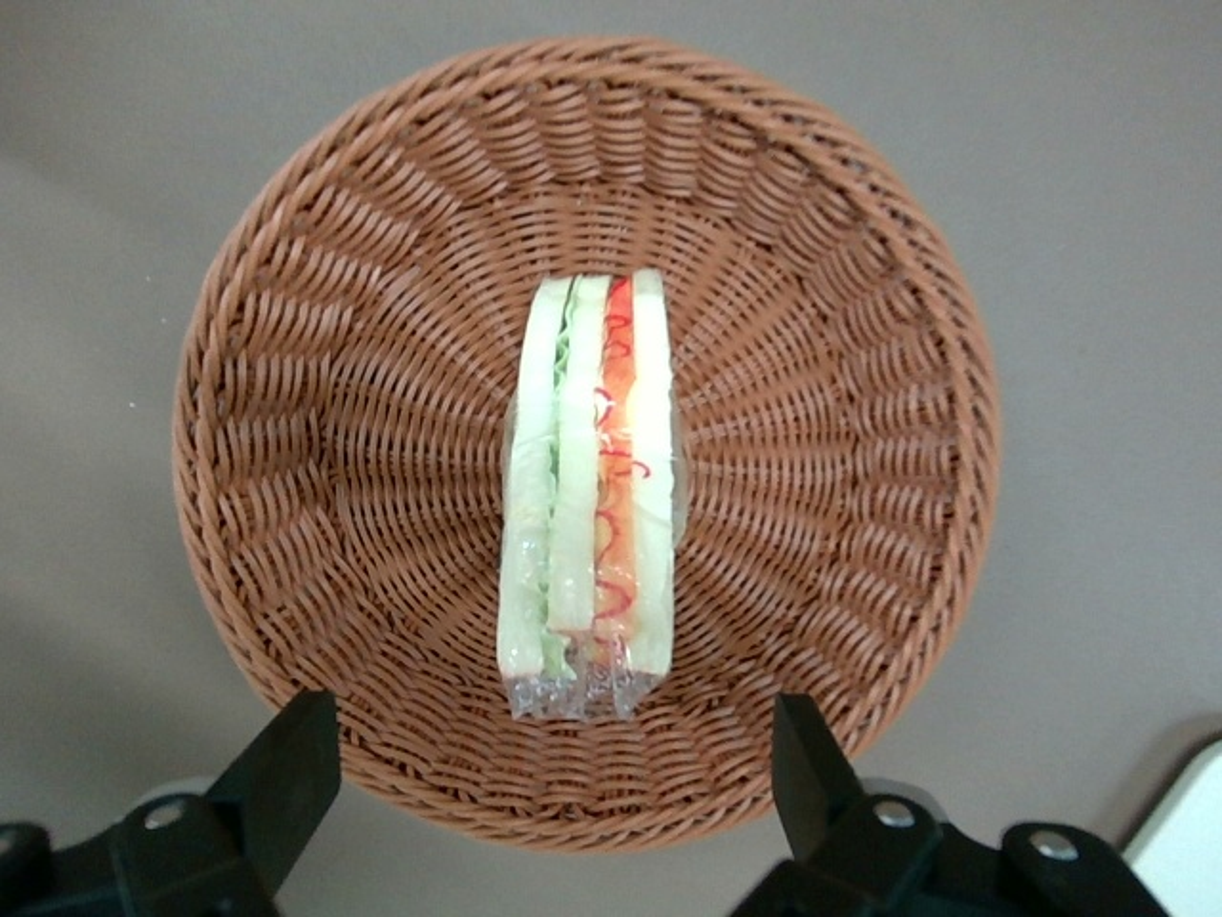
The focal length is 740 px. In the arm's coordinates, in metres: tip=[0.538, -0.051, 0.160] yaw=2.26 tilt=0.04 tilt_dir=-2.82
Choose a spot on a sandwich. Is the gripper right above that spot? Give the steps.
Sandwich: at (590, 497)
Going straight down, the gripper lands at: (567, 654)
Error right in the image ≈ 0.007 m
Error up in the image ≈ 0.037 m
Image right, in the arm's axes = (cos(yaw), sin(yaw)) = (cos(2.26), sin(2.26)) = (-0.636, 0.772)
Image up, in the arm's axes = (-sin(yaw), cos(yaw)) = (-0.772, -0.636)
Move = error right × image right + error up × image up = 0.007 × (-0.636, 0.772) + 0.037 × (-0.772, -0.636) = (-0.033, -0.018) m
Target = tip + move = (0.538, -0.051) + (-0.033, -0.018) = (0.505, -0.069) m
Length of the move = √((-0.033)² + (-0.018)²) = 0.038 m
Lined up (within 0.02 m)? 0.038 ≥ 0.02, so no
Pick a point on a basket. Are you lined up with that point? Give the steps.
Basket: at (346, 383)
Going straight down, the gripper lands at: (567, 654)
Error right in the image ≈ -0.092 m
Error up in the image ≈ 0.071 m
Image right, in the arm's axes = (cos(yaw), sin(yaw)) = (cos(2.26), sin(2.26)) = (-0.636, 0.772)
Image up, in the arm's axes = (-sin(yaw), cos(yaw)) = (-0.772, -0.636)
Move = error right × image right + error up × image up = -0.092 × (-0.636, 0.772) + 0.071 × (-0.772, -0.636) = (0.004, -0.116) m
Target = tip + move = (0.538, -0.051) + (0.004, -0.116) = (0.542, -0.167) m
Length of the move = √(0.004² + (-0.116)²) = 0.116 m
Lined up (within 0.02 m)? 0.116 ≥ 0.02, so no
